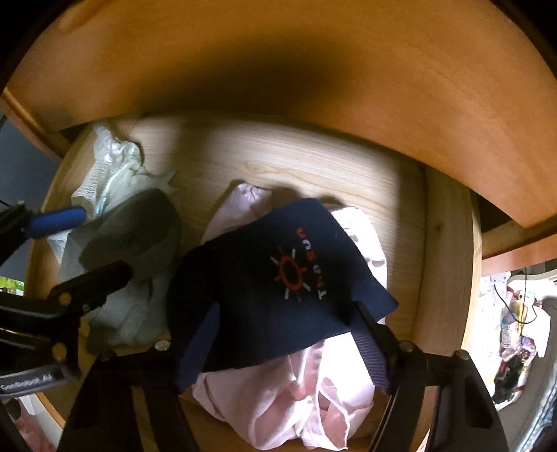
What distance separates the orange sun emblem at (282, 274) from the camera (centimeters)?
11.5
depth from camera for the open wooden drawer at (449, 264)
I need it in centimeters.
12.1
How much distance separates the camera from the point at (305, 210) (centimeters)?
12.5
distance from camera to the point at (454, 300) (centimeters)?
10.6
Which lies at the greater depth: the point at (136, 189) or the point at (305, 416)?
point at (136, 189)
